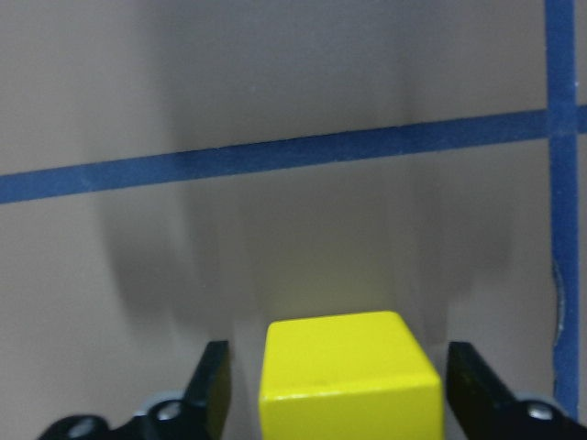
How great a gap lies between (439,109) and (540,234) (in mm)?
62

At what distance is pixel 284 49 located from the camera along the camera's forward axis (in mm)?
149

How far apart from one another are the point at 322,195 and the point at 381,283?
0.136 ft

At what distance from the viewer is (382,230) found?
0.16 metres

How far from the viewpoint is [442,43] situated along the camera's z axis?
0.490 feet

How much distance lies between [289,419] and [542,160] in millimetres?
126

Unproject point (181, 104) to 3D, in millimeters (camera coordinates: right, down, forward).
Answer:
(-42, -40, 151)

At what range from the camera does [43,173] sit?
0.506 feet

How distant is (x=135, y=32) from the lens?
0.480 ft

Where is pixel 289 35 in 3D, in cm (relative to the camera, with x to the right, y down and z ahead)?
(-0.4, -6.3, 14.8)

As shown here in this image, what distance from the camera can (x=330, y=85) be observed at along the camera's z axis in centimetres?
15.1

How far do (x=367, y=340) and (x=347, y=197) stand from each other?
51 mm

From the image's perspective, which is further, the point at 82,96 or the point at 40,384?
the point at 40,384

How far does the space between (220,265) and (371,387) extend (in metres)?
0.07

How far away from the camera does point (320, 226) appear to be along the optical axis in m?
0.16

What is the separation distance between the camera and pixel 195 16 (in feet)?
0.48

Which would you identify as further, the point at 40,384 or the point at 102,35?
the point at 40,384

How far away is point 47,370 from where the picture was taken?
0.17 m

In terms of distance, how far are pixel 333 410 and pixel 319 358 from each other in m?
0.02

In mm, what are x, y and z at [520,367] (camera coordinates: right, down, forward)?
(89, 61, 175)
